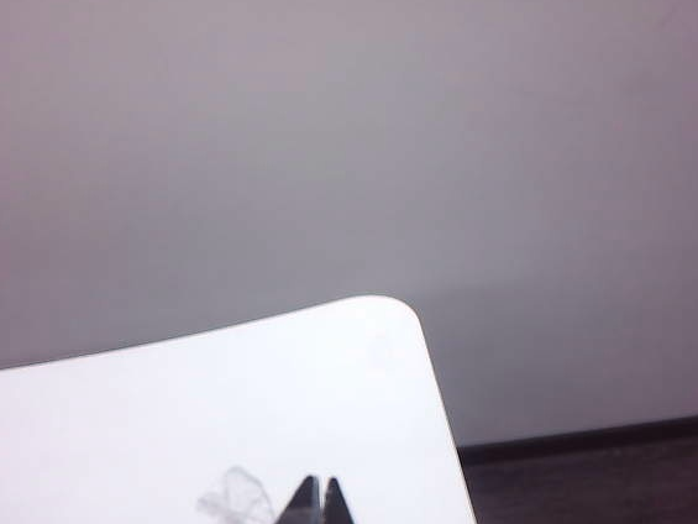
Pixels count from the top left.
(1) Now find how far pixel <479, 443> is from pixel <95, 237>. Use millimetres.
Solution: Roughly 765 millimetres in a straight line.
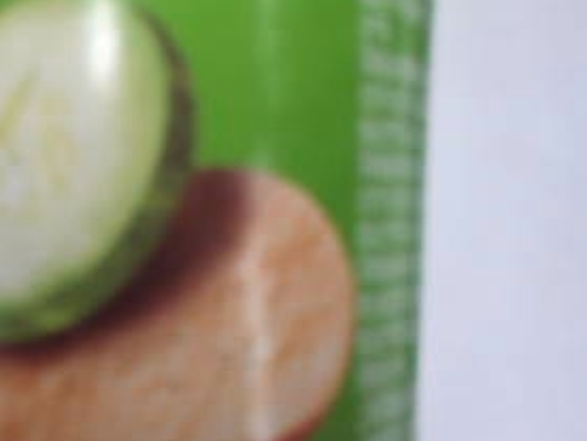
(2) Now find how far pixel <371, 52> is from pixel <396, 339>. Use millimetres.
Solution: Roughly 22 millimetres in a straight line.
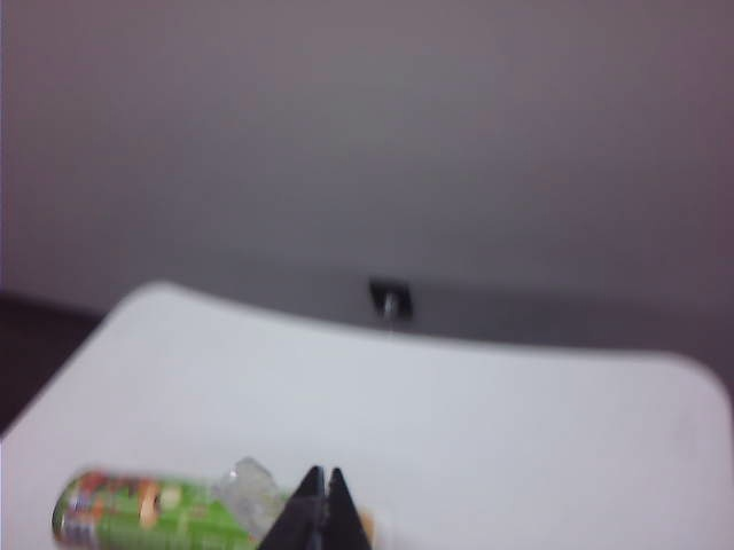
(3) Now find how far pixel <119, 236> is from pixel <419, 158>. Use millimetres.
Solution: Roughly 869 millimetres in a straight line.
